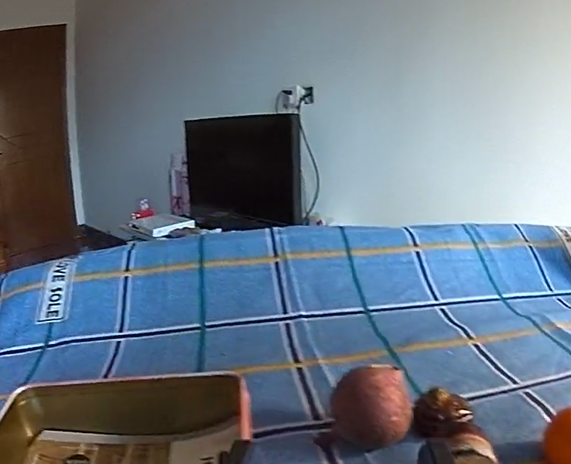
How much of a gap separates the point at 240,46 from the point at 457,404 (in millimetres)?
2133

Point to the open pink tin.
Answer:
(229,396)

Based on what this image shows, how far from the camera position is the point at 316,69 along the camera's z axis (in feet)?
5.911

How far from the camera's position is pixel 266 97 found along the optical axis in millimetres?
2046

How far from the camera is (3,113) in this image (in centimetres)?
363.2

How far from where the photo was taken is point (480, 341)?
15.02 inches

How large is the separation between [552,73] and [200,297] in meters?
1.186

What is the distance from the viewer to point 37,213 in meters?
4.004

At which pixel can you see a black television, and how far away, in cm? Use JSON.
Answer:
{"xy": [244, 179], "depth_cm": 195.9}

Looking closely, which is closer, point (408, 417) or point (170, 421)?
point (408, 417)

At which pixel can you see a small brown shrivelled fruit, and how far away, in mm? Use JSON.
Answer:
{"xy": [442, 409], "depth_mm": 259}

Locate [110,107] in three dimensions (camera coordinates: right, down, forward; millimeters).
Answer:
(-1351, -1004, 3420)

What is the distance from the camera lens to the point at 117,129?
132.91 inches

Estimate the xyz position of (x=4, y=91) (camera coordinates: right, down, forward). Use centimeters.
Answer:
(-251.4, -138.2, 359.7)

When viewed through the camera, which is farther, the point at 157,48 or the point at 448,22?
the point at 157,48

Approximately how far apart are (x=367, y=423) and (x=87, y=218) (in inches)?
175.12

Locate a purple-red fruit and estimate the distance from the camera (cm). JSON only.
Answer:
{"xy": [366, 407], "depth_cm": 24.1}

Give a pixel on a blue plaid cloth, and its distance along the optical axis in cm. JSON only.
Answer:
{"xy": [430, 299], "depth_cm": 46.3}

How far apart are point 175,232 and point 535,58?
1.656 m

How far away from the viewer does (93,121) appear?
3759 millimetres

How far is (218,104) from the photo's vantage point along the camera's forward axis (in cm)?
232.9

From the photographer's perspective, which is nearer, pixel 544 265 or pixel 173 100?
pixel 544 265
